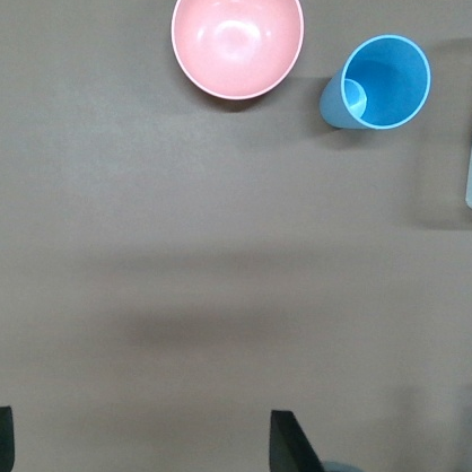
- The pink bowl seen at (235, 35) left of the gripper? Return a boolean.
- False
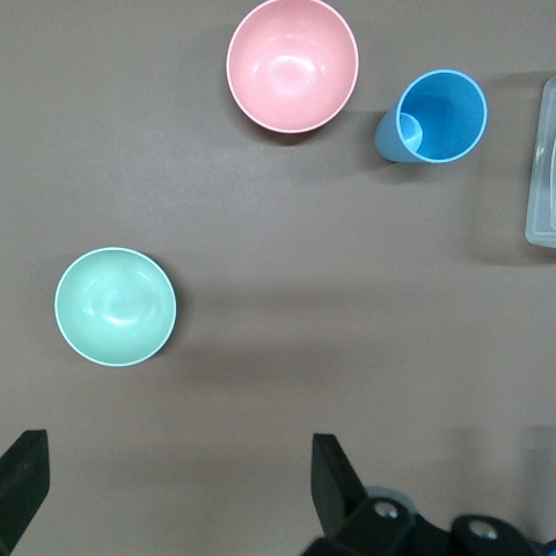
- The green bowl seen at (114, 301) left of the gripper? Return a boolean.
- True
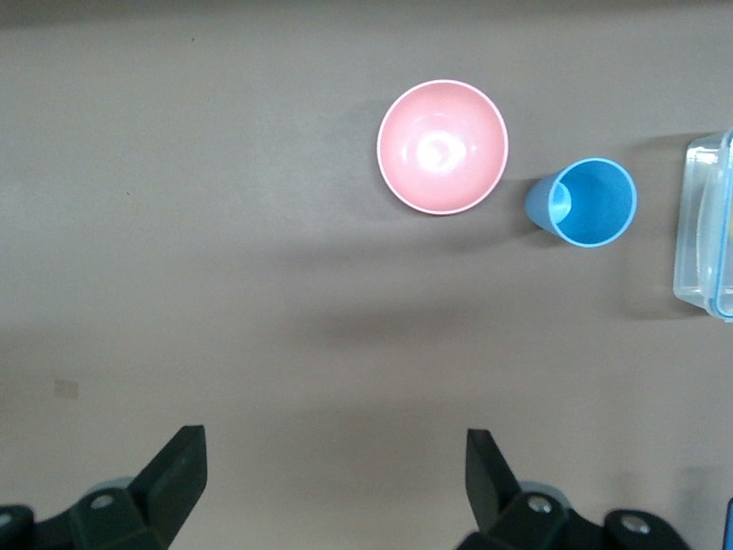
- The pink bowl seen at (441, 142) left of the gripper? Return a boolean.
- False
